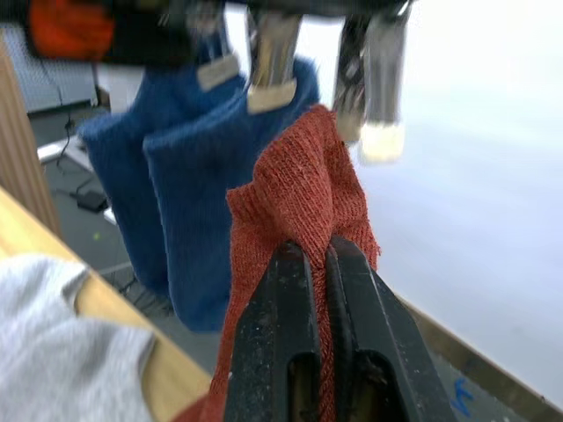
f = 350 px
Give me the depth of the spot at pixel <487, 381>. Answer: Roughly 89.5 cm.
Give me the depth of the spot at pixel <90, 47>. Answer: Roughly 6.8 cm.
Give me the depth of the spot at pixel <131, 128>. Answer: Roughly 15.6 cm.
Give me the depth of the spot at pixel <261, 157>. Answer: Roughly 9.6 cm.
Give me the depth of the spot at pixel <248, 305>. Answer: Roughly 6.8 cm.
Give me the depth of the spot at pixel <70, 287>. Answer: Roughly 24.8 cm.
